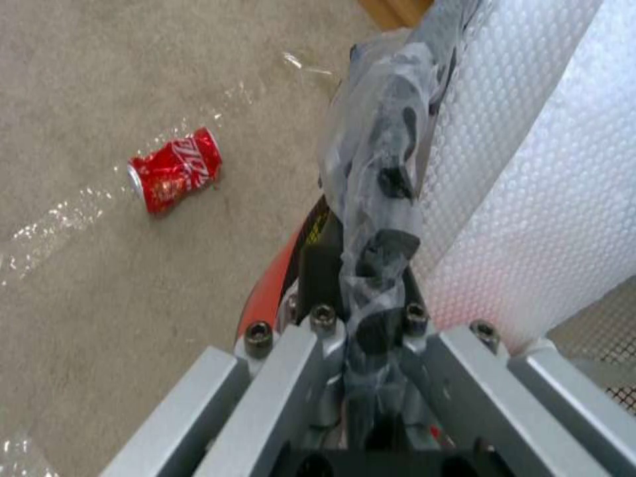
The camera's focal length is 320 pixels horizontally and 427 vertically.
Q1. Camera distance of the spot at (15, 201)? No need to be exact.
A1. 420 millimeters

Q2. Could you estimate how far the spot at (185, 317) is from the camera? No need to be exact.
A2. 446 millimeters

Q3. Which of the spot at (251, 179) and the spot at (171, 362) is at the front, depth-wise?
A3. the spot at (171, 362)

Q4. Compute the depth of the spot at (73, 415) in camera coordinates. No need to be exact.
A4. 373 millimeters

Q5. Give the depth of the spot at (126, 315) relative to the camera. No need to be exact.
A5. 422 millimeters

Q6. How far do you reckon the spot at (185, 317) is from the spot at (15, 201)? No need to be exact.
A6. 244 millimeters

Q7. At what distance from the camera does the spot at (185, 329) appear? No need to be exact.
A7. 441 millimeters

